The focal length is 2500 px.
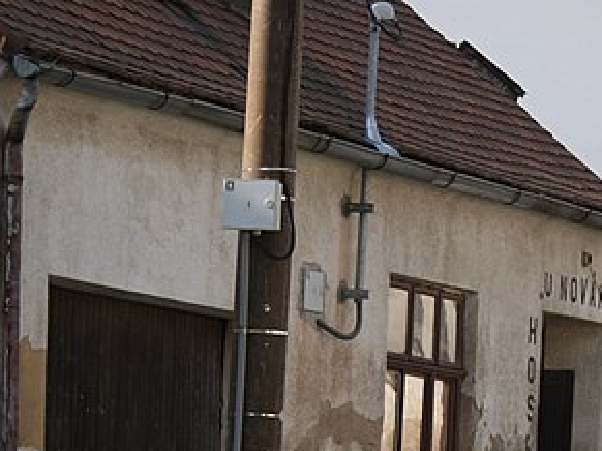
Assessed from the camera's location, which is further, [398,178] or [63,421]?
[398,178]

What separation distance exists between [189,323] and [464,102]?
19.5 ft

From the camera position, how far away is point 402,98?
2076 cm

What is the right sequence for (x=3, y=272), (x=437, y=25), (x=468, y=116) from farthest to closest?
1. (x=437, y=25)
2. (x=468, y=116)
3. (x=3, y=272)

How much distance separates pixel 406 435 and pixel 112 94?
491cm

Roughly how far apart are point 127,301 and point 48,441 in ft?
4.11

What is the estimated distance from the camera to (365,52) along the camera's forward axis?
2107cm

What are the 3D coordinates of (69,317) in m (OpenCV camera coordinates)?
(-1.42, 0.57, 15.56)

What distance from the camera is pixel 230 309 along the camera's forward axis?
17.1m

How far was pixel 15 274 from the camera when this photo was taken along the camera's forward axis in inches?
580

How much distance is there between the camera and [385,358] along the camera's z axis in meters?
18.9

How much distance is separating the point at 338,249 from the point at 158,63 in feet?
8.07

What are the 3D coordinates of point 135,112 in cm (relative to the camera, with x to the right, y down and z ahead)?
(-104, -71, 1597)

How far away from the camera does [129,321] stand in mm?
16231

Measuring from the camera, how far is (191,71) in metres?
16.8

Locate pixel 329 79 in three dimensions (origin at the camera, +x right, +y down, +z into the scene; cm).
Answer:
(23, -113, 1952)

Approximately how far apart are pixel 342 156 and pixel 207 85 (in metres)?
1.60

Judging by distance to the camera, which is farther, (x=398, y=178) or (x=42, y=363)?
(x=398, y=178)

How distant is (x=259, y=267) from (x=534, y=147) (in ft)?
26.9

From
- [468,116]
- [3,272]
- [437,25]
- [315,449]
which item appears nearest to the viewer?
[3,272]

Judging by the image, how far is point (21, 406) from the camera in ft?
48.6

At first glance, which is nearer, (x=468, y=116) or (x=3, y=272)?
(x=3, y=272)

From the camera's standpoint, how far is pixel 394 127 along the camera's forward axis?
19604mm
